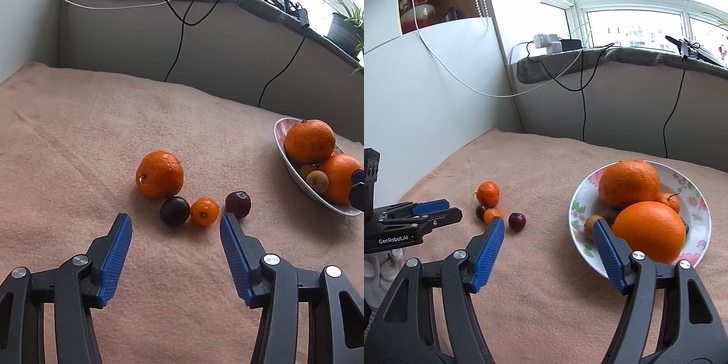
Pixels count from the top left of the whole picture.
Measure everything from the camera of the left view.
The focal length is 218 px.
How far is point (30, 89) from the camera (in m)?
0.238
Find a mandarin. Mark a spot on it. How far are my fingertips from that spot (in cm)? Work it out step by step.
Where the fingertips would meet: pixel (176, 218), depth ≈ 13.1 cm
Mandarin: pixel (160, 173), depth ≈ 16.4 cm
Ahead = object depth − fingertip depth = 16.4 − 13.1 = 3.3 cm
Right of the fingertips ≈ -1.2 cm
Down from the fingertips ≈ -2.6 cm
Total distance = √(ahead² + right² + down²) = √(3.3² + (-1.2)² + (-2.6)²) = 4.4 cm
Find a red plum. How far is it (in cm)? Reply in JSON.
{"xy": [238, 204], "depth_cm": 18.2}
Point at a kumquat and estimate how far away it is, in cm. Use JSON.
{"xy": [205, 210], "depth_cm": 16.2}
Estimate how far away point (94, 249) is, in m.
0.083
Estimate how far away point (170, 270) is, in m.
0.140
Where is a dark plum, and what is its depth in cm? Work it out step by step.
Pixel: (174, 210)
Edge pixels: (163, 223), (185, 200)
Apparent span = √((185 − 163)² + (223 − 200)²) = 32 px
Physical span ≈ 2.4 cm
Distance from the camera = focal length × physical span / apparent span = 218 × 2.4 / 32 = 16.3 cm
